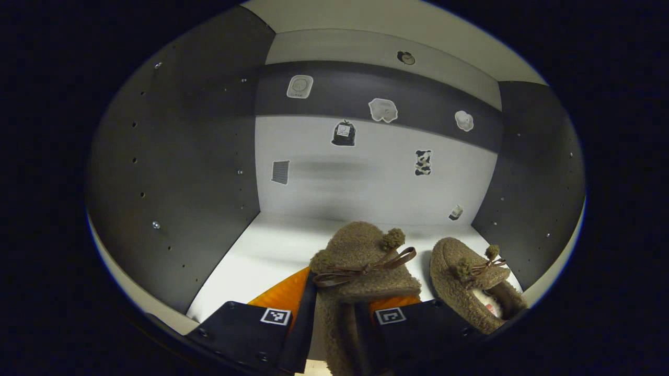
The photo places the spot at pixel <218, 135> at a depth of fifteen centimetres.
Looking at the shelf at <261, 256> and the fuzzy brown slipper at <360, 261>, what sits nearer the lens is the fuzzy brown slipper.
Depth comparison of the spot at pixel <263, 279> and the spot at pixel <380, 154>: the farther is the spot at pixel <380, 154>.
